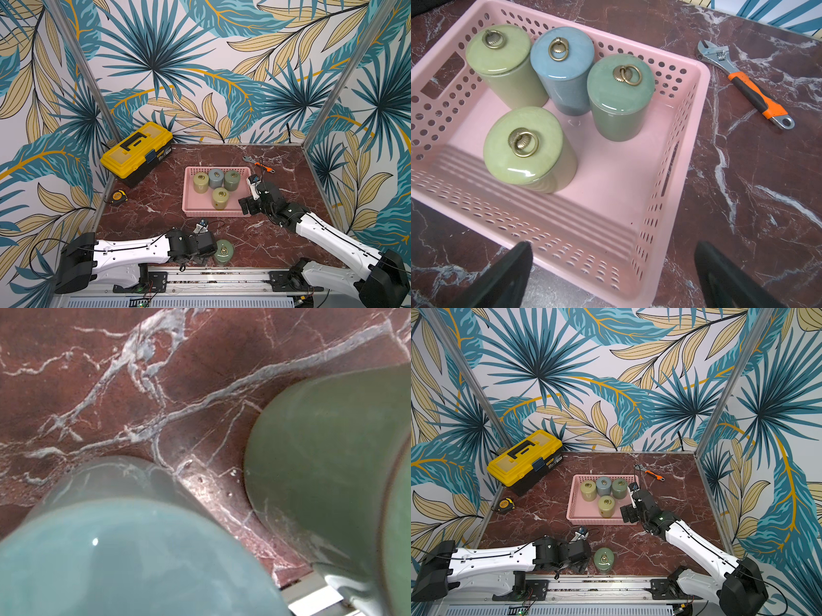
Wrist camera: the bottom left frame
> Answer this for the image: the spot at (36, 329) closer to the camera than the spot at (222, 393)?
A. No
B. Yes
B.
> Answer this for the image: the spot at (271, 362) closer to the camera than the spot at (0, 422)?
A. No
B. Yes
A.
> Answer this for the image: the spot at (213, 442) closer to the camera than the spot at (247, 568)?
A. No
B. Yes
A.
